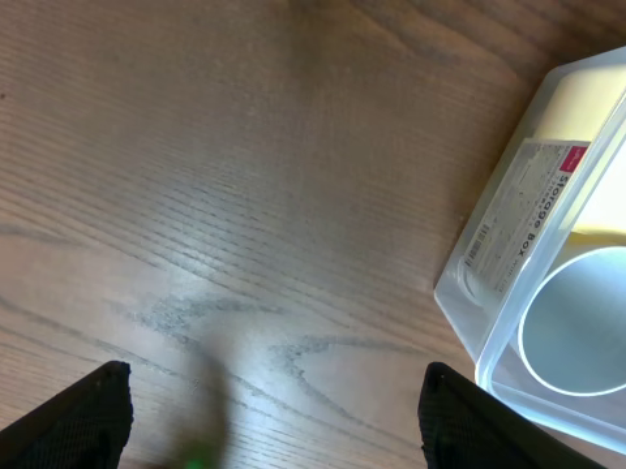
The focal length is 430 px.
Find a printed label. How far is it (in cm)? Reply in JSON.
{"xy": [545, 163], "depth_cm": 20.8}
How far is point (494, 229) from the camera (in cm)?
23.4
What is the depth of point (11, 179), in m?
0.27
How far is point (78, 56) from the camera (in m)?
0.25
